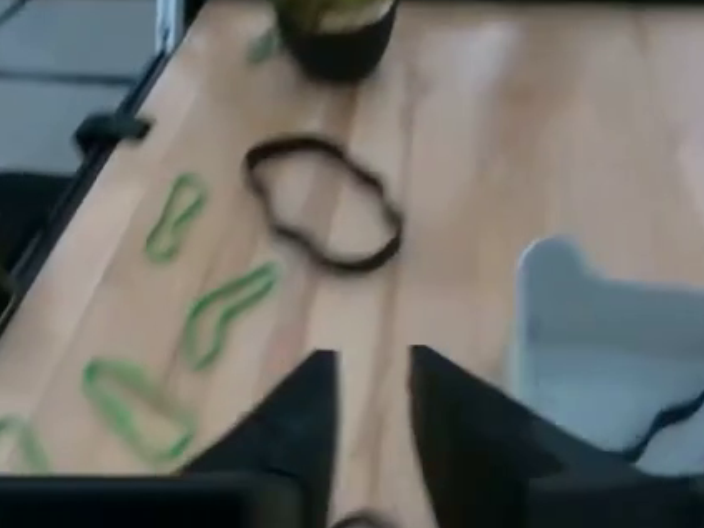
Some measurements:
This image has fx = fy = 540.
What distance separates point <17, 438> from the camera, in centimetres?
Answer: 27 cm.
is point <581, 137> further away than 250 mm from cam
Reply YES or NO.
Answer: YES.
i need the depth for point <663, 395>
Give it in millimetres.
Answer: 274 mm.
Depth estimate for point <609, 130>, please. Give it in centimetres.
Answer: 41 cm.
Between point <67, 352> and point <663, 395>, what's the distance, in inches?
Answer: 13 in.
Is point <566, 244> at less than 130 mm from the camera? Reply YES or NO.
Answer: NO.
